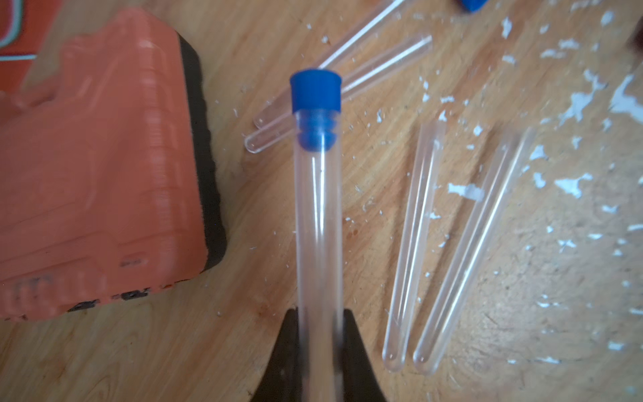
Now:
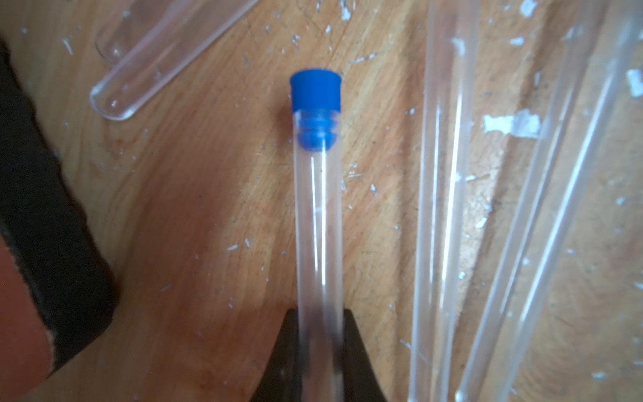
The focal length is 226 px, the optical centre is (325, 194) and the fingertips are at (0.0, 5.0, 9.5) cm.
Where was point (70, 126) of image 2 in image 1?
[226, 151]
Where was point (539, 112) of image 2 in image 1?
[480, 186]
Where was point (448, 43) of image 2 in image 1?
[431, 141]
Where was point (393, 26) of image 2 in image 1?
[403, 129]
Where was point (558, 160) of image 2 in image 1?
[489, 215]
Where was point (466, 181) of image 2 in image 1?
[434, 218]
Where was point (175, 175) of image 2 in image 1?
[274, 185]
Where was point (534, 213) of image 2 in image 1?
[470, 243]
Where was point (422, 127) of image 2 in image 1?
[411, 183]
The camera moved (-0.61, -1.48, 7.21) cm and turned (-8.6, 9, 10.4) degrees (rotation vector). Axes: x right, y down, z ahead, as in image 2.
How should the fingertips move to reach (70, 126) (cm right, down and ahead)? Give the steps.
In image 1: (226, 151)
Lens distortion: small
Corrected for the turn = (226, 151) rotated by (8.6, -9, -10.4) degrees = (165, 134)
Shift in x = 165 - 70 = 95 px
Pixels from centre = 165 - 325 = -160 px
Depth = (focal length * move right - pixels from centre * move ahead) / shift = (226 * (-0.61) - (-160) * 7.21) / 95 = (-137.86 - (-1153.6)) / 95 = 1015.74 / 95 = 10.7 cm
Right of the camera: about -12.1 cm
Down from the camera: about -3.0 cm
From the fingertips = (right, down, depth) - fingertips = (-12.1, -3.0, 10.7) - (0.0, 5.0, 9.5) = (-12.1, -8.0, 1.2) cm
Between the fingers? no
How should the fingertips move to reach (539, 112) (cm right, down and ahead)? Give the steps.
In image 1: (480, 186)
Lens distortion: small
Corrected for the turn = (480, 186) rotated by (8.6, -9, -10.4) degrees = (429, 131)
Shift in x = 429 - 539 = -110 px
Pixels from centre = 429 - 325 = 104 px
Depth = (focal length * move right - pixels from centre * move ahead) / shift = (226 * (-0.61) - 104 * 7.21) / (-110) = (-137.86 - 749.84) / (-110) = -887.7 / (-110) = 8.1 cm
Right of the camera: about 7.7 cm
Down from the camera: about -2.7 cm
From the fingertips = (right, down, depth) - fingertips = (7.7, -2.7, 8.1) - (0.0, 5.0, 9.5) = (7.7, -7.7, -1.4) cm
Between the fingers? no
